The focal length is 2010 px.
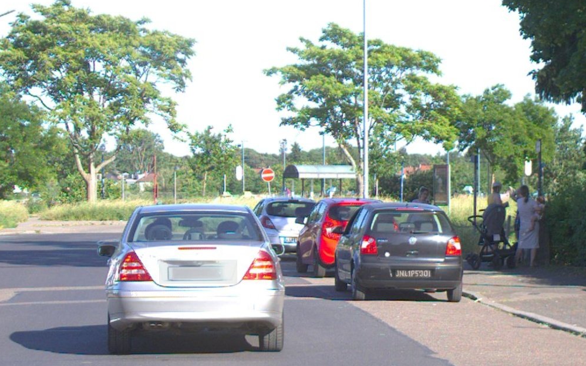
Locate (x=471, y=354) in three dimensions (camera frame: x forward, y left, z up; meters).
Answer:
(19.54, -1.74, -1.65)

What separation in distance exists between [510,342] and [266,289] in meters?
4.27

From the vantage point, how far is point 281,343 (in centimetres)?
1884

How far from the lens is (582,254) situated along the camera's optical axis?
3906 cm

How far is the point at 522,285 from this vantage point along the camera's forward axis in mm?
33022

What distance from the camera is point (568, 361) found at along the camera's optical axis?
18.8 m

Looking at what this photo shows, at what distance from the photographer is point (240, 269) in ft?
58.8

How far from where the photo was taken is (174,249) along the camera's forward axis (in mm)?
18072

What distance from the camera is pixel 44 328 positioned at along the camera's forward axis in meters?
23.2

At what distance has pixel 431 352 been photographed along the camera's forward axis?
19684 millimetres

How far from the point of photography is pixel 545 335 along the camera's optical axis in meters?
22.8

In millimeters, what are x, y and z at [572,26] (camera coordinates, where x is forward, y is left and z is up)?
(35669, -4953, 2760)

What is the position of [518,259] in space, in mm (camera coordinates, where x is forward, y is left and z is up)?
(38795, -4344, -1474)
